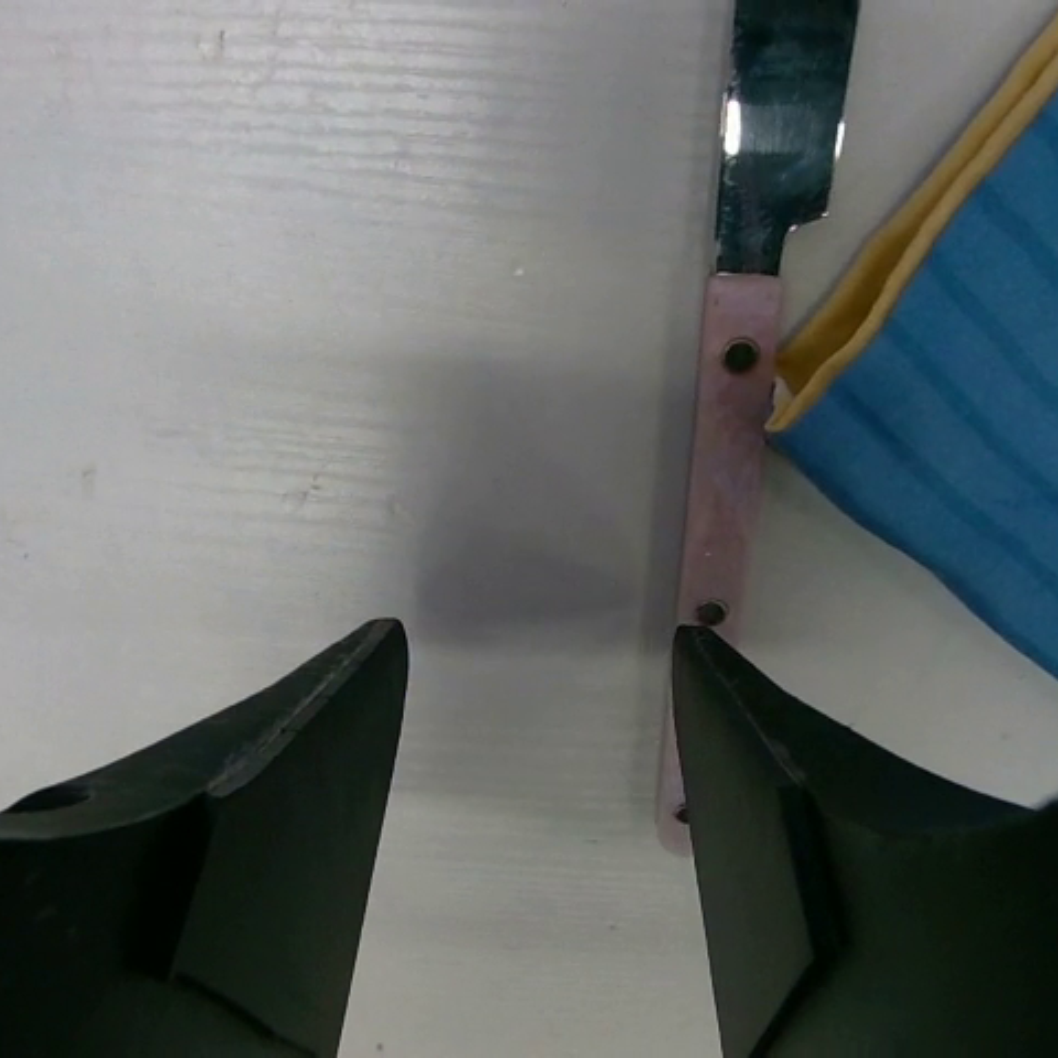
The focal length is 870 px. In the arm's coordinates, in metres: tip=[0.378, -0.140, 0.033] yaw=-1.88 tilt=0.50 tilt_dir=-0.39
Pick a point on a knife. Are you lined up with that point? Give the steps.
Knife: at (730, 441)
Spot straight below the gripper: (538, 607)
Offset right in the picture ≈ 0.032 m
Offset up in the picture ≈ 0.033 m
Picture right, in the arm's axes = (cos(yaw), sin(yaw)) = (cos(-1.88), sin(-1.88)) = (-0.304, -0.953)
Picture up, in the arm's axes = (-sin(yaw), cos(yaw)) = (0.953, -0.304)
Move = offset right × picture right + offset up × picture up = 0.032 × (-0.304, -0.953) + 0.033 × (0.953, -0.304) = (0.022, -0.041) m
Goal = tip + move = (0.378, -0.140) + (0.022, -0.041) = (0.400, -0.181) m
Length of the move = √(0.022² + (-0.041)²) = 0.047 m
Lined up (within 0.02 m)? 0.047 ≥ 0.02, so no
